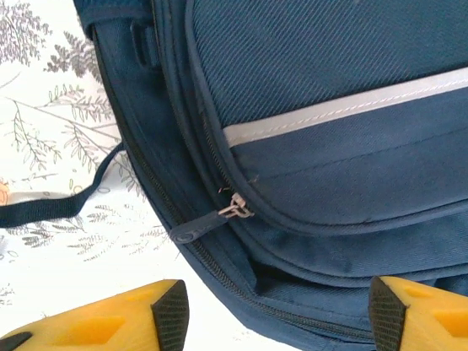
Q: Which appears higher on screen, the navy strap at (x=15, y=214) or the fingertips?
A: the navy strap at (x=15, y=214)
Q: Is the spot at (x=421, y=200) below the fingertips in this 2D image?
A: no
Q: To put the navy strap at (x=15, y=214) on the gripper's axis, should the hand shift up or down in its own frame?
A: down
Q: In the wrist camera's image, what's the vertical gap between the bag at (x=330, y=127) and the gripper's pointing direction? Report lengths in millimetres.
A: 24 mm up
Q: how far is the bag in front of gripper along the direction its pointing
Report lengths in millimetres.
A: 77 mm
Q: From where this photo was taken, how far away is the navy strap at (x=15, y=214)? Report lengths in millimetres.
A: 202 mm
